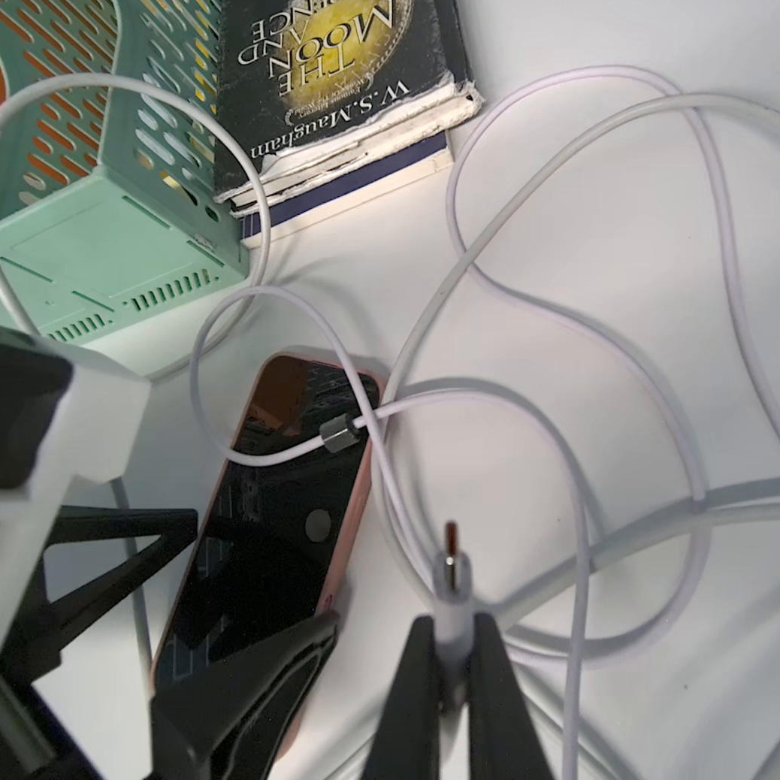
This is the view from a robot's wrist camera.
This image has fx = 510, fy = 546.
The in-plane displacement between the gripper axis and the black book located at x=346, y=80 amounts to 2 inches left and 3 inches up.
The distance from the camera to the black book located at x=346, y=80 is 11 inches.
